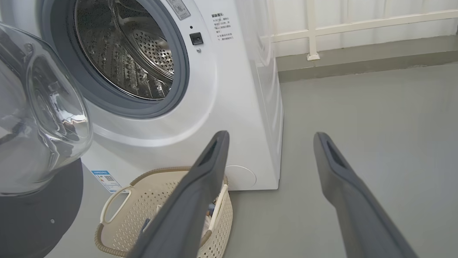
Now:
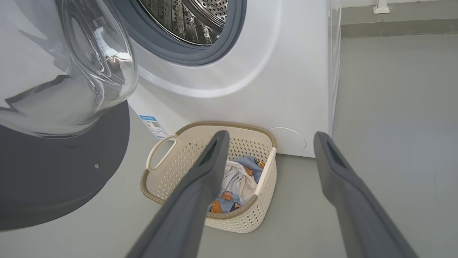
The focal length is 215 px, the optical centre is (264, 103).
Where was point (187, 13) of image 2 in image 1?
[139, 70]
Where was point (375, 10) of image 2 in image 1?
[308, 57]
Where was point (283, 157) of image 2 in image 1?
[237, 193]
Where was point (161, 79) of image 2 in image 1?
[114, 132]
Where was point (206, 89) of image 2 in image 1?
[159, 138]
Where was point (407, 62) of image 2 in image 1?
[337, 97]
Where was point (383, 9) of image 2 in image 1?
[314, 56]
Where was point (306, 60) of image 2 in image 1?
[242, 107]
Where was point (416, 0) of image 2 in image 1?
[341, 46]
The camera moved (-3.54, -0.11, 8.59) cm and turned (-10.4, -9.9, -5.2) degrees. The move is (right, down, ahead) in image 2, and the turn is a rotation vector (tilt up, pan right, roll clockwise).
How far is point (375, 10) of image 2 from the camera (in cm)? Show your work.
In image 1: (308, 57)
Lens distortion: small
With the camera's turn undone = (308, 57) rotated by (10.4, 9.9, 5.2) degrees = (359, 17)
Disparity in x = 359 - 375 = -16 px
Pixels from centre = 359 - 264 = 95 px
Depth = (focal length × move right - pixels from centre × move ahead) / disparity = (215 × (-3.54) - 95 × 8.59) / (-16) = (-761.1 - 816.05) / (-16) = -1577.15 / (-16) = 98.6 cm
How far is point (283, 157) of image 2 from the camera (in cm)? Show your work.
In image 1: (237, 193)
Lens distortion: small
With the camera's turn undone = (237, 193) rotated by (10.4, 9.9, 5.2) degrees = (269, 148)
Disparity in x = 269 - 283 = -14 px
Pixels from centre = 269 - 264 = 5 px
Depth = (focal length × move right - pixels from centre × move ahead) / disparity = (215 × (-3.54) - 5 × 8.59) / (-14) = (-761.1 - 42.95) / (-14) = -804.05 / (-14) = 57.4 cm
